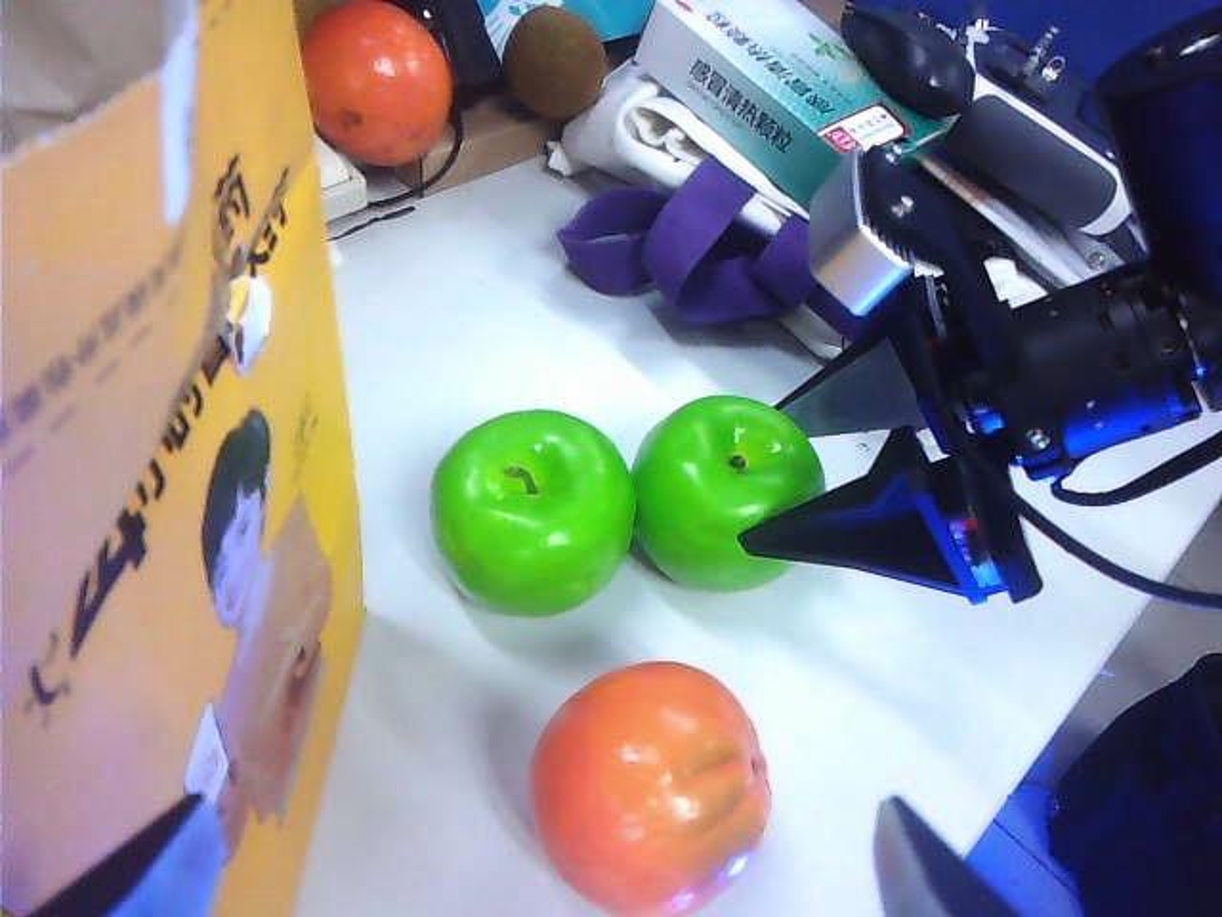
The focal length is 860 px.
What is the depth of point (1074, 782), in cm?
118.1
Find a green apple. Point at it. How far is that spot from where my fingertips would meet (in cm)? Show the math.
Where the fingertips would meet: at (542, 808), depth ≈ 9.5 cm
Green apple: at (728, 463), depth ≈ 34.7 cm
Ahead = object depth − fingertip depth = 34.7 − 9.5 = 25.2 cm
Right of the fingertips ≈ 5.0 cm
Down from the fingertips ≈ -3.7 cm
Distance = √(ahead² + right² + down²) = √(25.2² + 5.0² + (-3.7)²) = 26.0 cm
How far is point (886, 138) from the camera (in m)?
0.459
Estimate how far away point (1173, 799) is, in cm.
98.0
